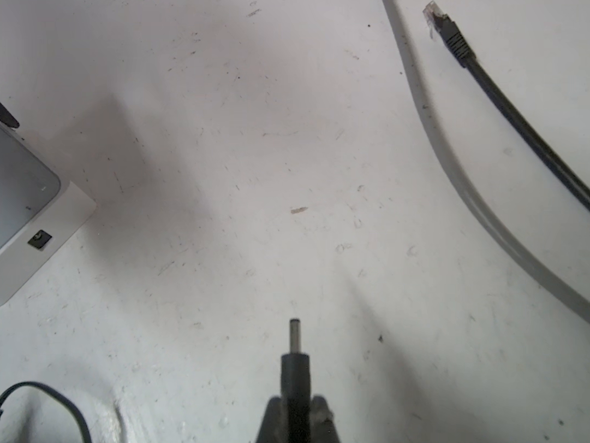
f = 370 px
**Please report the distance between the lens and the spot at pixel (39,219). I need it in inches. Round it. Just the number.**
7

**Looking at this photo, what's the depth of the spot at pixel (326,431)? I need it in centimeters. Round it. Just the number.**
8

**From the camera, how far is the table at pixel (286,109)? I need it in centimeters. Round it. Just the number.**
21

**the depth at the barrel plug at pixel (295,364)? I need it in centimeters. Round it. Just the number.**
10

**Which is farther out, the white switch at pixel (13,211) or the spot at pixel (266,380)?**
white switch at pixel (13,211)

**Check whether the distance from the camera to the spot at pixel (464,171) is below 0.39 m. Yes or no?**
yes

